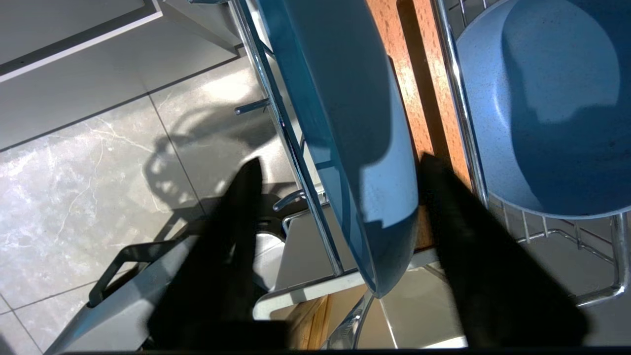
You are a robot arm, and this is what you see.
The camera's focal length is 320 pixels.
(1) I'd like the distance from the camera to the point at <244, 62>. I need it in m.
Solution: 0.706
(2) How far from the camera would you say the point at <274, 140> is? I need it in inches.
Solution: 29.8
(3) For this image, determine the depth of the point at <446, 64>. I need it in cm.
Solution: 16.3
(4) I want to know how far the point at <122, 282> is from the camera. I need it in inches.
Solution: 24.1
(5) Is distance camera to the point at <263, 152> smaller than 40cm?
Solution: nope
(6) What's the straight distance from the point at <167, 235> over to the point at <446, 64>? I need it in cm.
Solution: 84.6
